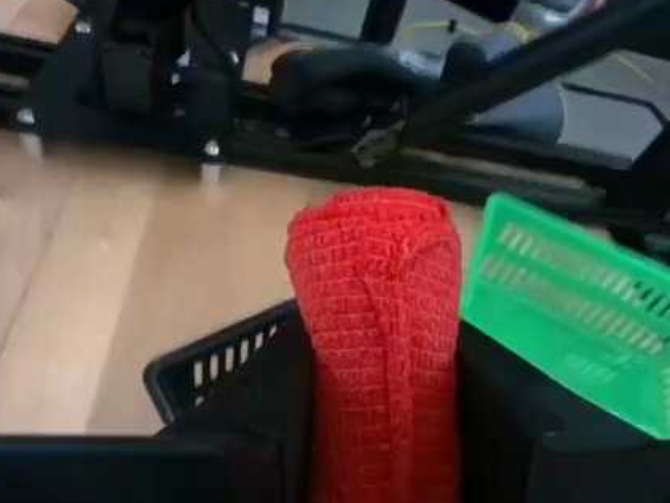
Q1. Is the point at (157, 120) less than 190mm away from where the picture was taken? (yes/no)
A1. no

Q2. closer one? the red oblong block at (378, 328) / the point at (13, 342)
A2. the red oblong block at (378, 328)

Q3. For the log: distance between the red oblong block at (378, 328) and the point at (538, 75)?
A3. 278mm

Q4. depth from camera for the point at (13, 83)
A4. 303mm

Q5. For this image, determine the depth of the point at (32, 344).
A5. 224mm

Q6. Estimate the distance between the camera and the point at (367, 80).
A6. 322mm

